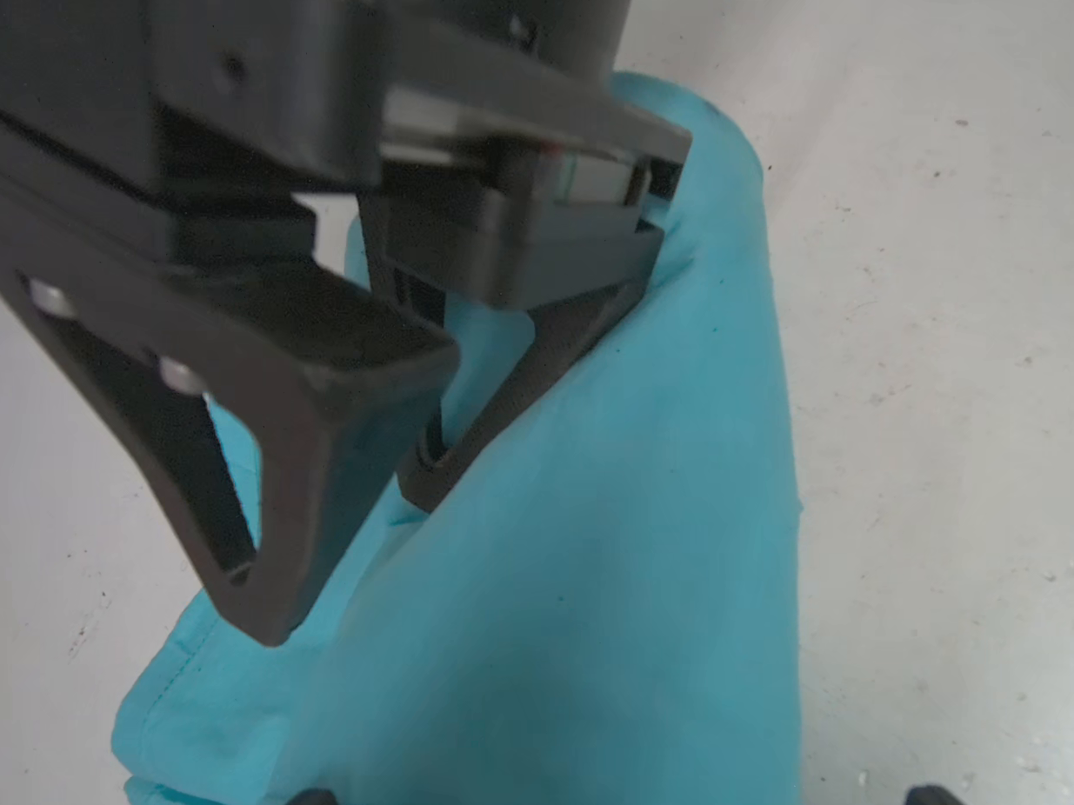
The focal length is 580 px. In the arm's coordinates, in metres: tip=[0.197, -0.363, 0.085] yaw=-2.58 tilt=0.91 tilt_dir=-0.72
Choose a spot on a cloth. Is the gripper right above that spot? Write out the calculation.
Cloth: at (602, 559)
Going straight down, the gripper lands at: (669, 759)
Gap right in the picture ≈ 0.005 m, after correcting for the viewing angle (in raw pixels, the point is left of the landing spot)
Gap up in the picture ≈ 0.036 m
Picture right, in the arm's axes = (cos(yaw), sin(yaw)) = (cos(-2.58), sin(-2.58)) = (-0.846, -0.533)
Picture up, in the arm's axes = (-sin(yaw), cos(yaw)) = (0.533, -0.846)
Move = gap right × picture right + gap up × picture up = 0.005 × (-0.846, -0.533) + 0.036 × (0.533, -0.846) = (0.015, -0.033) m
Goal = tip + move = (0.197, -0.363) + (0.015, -0.033) = (0.212, -0.396) m
Distance to move = √(0.015² + (-0.033)²) = 0.036 m
Lined up (within 0.02 m)? 0.036 ≥ 0.02, so no
